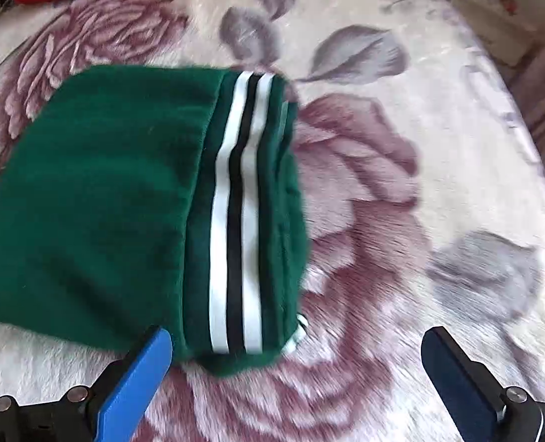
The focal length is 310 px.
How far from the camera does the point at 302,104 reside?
0.491 metres

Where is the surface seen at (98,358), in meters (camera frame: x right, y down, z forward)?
(-0.211, 0.158, 0.296)

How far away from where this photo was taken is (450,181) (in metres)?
0.462

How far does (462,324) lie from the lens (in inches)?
14.21

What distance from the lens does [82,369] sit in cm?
29.2

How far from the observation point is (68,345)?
30.3 cm

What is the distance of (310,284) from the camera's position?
36.7cm

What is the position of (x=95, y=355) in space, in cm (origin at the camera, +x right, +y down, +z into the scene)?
(-21.6, 15.5, 29.7)

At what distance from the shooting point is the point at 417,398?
1.022 ft

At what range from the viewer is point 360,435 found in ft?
0.960

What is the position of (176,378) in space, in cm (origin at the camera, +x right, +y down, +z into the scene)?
(-11.3, 17.6, 30.4)

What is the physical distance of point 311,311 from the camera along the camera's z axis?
353mm

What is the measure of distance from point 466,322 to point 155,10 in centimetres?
90.9
